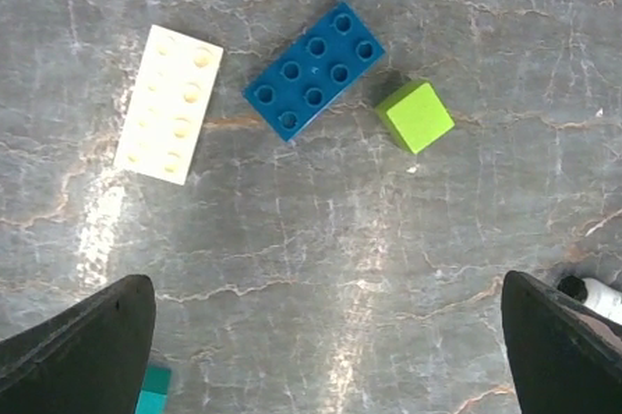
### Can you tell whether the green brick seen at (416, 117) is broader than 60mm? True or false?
False.

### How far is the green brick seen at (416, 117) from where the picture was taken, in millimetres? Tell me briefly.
Estimated at 277mm.

